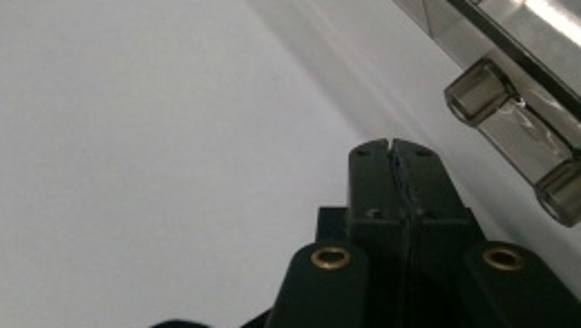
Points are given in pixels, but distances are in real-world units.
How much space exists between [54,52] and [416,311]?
0.582 feet

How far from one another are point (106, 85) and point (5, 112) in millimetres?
43

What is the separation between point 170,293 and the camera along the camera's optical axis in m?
0.146

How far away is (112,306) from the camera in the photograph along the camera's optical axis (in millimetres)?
150

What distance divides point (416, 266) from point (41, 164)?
0.492 feet

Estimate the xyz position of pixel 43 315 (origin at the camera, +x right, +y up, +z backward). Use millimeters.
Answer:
(-74, -46, -157)

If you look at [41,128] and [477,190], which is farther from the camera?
[41,128]

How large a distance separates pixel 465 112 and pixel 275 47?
0.086m

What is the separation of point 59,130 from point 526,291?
6.60 inches

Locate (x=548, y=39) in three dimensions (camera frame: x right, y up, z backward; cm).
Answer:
(7.5, 3.6, -13.3)

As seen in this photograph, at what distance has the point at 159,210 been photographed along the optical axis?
0.156 meters

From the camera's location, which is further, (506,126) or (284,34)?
(284,34)

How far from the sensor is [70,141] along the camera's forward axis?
178mm

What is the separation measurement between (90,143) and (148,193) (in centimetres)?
3.2

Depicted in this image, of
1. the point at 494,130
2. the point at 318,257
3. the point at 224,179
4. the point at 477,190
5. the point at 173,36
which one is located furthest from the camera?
the point at 173,36

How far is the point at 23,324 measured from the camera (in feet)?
0.519

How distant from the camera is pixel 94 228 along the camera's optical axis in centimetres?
16.2

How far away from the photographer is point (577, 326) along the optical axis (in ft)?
0.174

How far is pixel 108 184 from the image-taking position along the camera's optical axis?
0.166 m

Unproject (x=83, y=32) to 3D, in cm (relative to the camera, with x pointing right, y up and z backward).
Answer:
(-8.0, 5.2, -19.5)

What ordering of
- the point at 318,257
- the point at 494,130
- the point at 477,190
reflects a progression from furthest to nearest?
the point at 477,190, the point at 494,130, the point at 318,257

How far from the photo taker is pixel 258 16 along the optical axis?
17.0 cm

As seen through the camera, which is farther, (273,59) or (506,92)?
(273,59)
